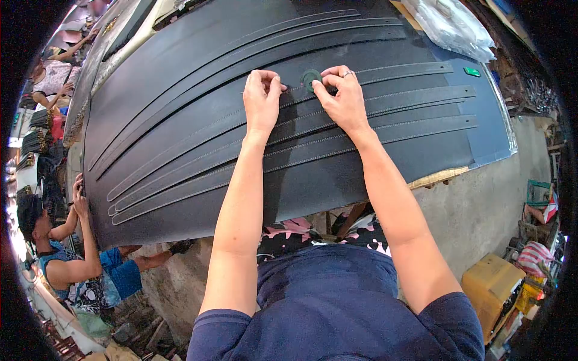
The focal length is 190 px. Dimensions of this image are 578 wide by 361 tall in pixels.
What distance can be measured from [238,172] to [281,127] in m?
0.111

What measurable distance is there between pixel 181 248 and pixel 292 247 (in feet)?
4.282

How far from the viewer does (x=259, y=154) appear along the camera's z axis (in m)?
0.292

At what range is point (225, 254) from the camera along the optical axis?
0.885ft

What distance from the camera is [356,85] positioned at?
0.246 metres

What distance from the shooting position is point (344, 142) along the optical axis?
0.310 m

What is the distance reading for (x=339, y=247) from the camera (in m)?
0.396

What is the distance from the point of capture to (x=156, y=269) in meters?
1.389

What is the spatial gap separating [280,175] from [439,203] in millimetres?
1258

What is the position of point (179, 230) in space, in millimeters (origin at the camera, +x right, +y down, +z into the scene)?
(-242, 91, 348)

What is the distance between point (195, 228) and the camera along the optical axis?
34.6cm

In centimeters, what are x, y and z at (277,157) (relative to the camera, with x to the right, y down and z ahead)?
(-2.2, -5.6, 32.1)

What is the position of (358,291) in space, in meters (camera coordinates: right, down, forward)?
(0.113, 0.171, 0.257)

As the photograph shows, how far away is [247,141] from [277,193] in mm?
106

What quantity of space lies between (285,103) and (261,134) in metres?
0.084

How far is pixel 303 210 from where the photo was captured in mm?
327

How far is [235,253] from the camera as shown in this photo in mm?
273

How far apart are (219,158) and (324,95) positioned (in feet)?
0.718
